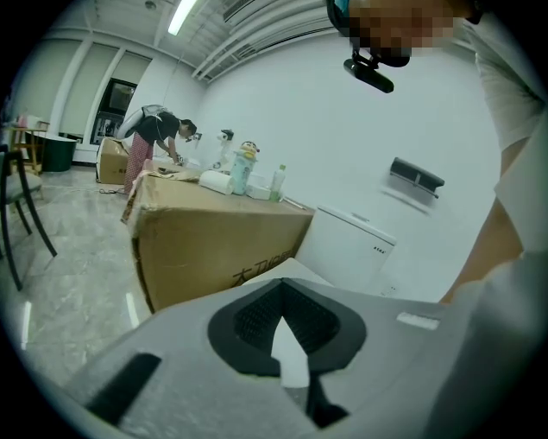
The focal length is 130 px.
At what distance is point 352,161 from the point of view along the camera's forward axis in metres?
0.673

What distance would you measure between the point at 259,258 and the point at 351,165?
0.735 metres

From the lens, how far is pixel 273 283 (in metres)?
0.100

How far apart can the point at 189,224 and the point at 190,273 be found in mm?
119

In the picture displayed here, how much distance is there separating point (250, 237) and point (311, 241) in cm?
34.9

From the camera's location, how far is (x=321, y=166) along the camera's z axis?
2.604 feet

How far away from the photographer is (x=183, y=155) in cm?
229.4

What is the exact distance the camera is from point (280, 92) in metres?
0.969

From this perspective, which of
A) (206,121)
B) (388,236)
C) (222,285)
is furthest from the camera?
(206,121)

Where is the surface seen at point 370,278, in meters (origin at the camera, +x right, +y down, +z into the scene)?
(0.393, 0.248, 0.435)

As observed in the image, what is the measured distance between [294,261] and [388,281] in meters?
0.585

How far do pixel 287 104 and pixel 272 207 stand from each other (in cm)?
109.0

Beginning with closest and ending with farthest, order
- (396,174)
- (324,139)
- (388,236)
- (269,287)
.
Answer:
1. (269,287)
2. (388,236)
3. (396,174)
4. (324,139)

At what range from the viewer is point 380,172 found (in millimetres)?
583

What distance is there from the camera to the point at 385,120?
1.686ft

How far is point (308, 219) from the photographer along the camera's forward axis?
0.621 metres

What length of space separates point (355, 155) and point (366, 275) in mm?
664

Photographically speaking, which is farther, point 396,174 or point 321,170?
point 321,170

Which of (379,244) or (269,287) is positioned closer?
(269,287)

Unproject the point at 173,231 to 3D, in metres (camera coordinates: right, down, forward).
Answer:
(-0.163, 0.020, 0.181)

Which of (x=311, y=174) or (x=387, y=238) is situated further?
(x=311, y=174)

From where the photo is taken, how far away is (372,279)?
435 mm

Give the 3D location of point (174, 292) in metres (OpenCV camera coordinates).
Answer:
(-0.215, 0.160, 0.226)
